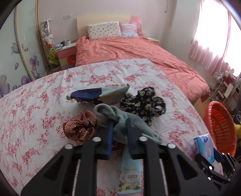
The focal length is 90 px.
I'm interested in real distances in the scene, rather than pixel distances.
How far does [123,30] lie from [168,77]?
6.360 feet

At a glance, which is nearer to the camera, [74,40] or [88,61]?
[88,61]

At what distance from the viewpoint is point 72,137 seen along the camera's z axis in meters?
0.122

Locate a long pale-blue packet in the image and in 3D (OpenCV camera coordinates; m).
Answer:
[130, 173], at (0.015, 0.109, 0.102)

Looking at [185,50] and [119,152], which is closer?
[119,152]

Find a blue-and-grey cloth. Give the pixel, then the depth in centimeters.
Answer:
(99,94), 16.1 centimeters

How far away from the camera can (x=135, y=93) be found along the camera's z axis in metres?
0.226

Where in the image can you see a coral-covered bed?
(135, 55)

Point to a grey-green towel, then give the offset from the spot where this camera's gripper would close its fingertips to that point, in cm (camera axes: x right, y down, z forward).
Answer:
(120, 120), offset (0.1, -0.8, -2.2)

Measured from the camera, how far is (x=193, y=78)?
0.787m

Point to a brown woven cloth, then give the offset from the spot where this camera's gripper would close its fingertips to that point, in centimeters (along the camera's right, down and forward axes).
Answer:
[81, 128], offset (-6.0, 1.1, 0.0)

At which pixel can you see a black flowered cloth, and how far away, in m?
(144, 104), 0.153 m

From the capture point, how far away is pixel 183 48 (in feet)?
6.278

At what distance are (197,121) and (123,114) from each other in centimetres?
20.9

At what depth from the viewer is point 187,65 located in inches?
41.08

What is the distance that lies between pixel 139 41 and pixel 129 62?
157.4 centimetres

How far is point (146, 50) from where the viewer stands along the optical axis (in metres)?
1.196

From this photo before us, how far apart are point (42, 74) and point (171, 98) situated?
2.162 meters

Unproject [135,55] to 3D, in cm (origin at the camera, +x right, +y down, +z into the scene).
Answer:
(19.2, -53.4, 104.8)

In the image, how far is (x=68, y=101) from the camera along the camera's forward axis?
0.196 metres

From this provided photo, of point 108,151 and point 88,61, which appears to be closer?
point 108,151

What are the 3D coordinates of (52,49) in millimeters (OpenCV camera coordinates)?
(-1399, -1015, 1323)

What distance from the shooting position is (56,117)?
16.6 centimetres
